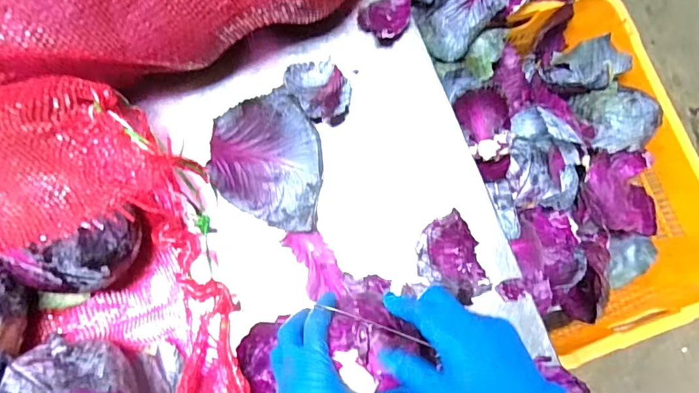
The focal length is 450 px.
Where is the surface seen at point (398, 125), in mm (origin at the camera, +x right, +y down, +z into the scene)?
(61, -87, 556)

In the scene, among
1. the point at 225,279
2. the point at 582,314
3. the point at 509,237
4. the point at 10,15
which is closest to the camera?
the point at 10,15

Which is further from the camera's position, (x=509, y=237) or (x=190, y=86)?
(x=509, y=237)

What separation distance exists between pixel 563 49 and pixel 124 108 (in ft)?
2.776

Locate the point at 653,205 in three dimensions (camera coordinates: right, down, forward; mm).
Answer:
(585, 18, 869)

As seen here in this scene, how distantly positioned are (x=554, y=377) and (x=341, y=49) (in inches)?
17.55

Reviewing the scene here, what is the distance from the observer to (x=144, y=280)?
0.508 meters

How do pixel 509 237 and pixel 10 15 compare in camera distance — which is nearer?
pixel 10 15

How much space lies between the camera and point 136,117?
1.555ft

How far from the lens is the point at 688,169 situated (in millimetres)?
782

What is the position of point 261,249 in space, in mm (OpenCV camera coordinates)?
(-107, 64, 551)

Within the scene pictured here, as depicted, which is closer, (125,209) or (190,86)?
(125,209)

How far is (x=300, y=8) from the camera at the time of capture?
49.1 cm

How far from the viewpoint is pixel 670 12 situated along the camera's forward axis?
4.796 feet

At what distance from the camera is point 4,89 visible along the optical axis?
408mm

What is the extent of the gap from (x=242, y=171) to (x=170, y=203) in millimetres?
94

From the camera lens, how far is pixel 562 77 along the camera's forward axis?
879 mm

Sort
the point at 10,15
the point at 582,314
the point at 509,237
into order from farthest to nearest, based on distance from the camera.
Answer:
1. the point at 582,314
2. the point at 509,237
3. the point at 10,15

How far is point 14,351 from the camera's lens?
430mm

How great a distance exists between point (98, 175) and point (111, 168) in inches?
0.52

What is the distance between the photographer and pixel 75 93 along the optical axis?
41.9 centimetres

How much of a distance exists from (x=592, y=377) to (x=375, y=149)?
1.089 metres

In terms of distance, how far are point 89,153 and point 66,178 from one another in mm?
31
